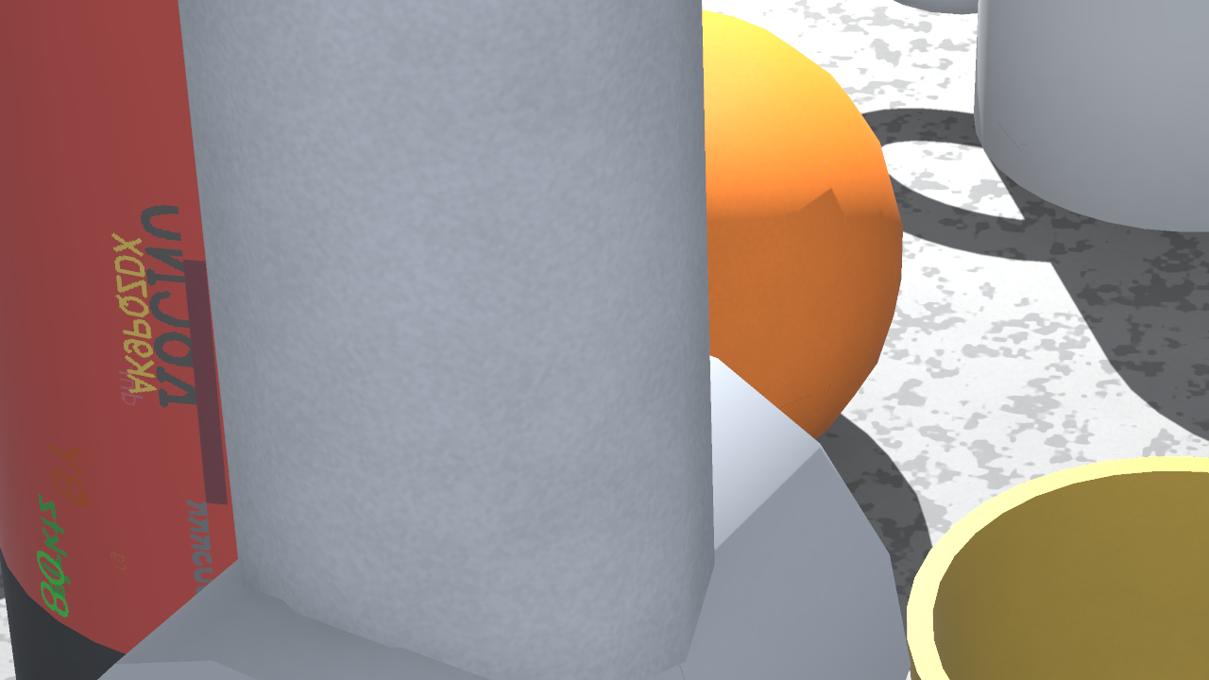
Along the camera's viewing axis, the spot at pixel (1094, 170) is 70.6 centimetres out.
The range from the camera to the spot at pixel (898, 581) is 62.6 centimetres.
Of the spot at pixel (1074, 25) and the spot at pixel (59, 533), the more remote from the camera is the spot at pixel (1074, 25).
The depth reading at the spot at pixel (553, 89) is 32.7 centimetres.
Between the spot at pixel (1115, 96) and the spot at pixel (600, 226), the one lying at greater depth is the spot at pixel (1115, 96).
